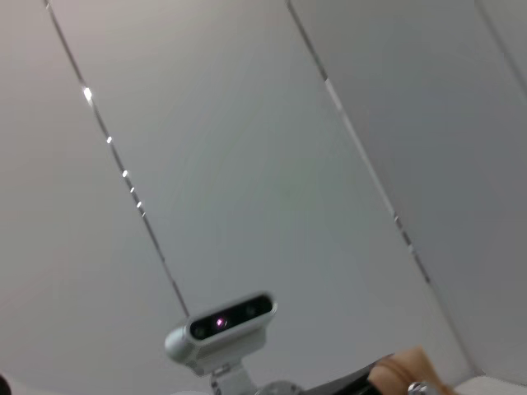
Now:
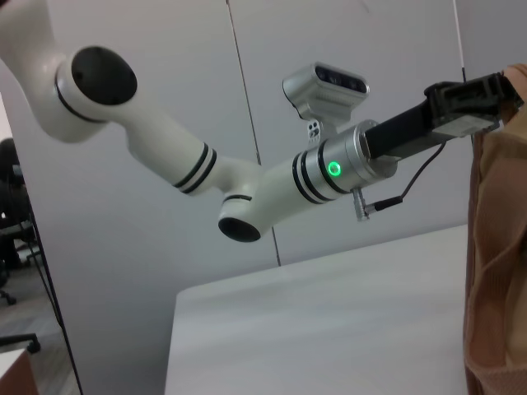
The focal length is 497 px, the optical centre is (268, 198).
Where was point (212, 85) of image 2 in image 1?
[142, 309]
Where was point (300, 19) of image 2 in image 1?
[220, 219]
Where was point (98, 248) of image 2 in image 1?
out of view
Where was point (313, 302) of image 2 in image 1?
out of view
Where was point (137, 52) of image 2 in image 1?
[55, 296]
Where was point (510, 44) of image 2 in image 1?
[431, 199]
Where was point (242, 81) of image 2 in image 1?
[173, 295]
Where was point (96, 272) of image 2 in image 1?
out of view
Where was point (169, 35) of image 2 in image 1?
[87, 270]
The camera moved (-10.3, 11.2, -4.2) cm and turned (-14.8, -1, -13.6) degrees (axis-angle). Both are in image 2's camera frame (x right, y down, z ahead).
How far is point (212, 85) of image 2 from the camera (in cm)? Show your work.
Same point in image 1: (142, 309)
Lens distortion: small
Corrected for the turn = (142, 309) rotated by (14.8, 1, 13.6) degrees = (146, 149)
Parallax in x = 146 − 212 = -66 px
Pixels from centre = 146 − 268 = -122 px
Depth = (focal length × move right − pixels from centre × move ahead) / parallax = (497 × (-10.3) − (-122) × (-4.2)) / (-66) = (-5119.1 − 512.4) / (-66) = -5631.5 / (-66) = 85.3 cm
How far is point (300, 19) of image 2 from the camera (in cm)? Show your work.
Same point in image 1: (220, 219)
Lens distortion: small
Corrected for the turn = (220, 219) rotated by (14.8, 1, 13.6) degrees = (239, 79)
Parallax in x = 239 − 300 = -61 px
Pixels from centre = 239 − 268 = -29 px
Depth = (focal length × move right − pixels from centre × move ahead) / parallax = (497 × (-10.3) − (-29) × (-4.2)) / (-61) = (-5119.1 − 121.8) / (-61) = -5240.9 / (-61) = 85.9 cm
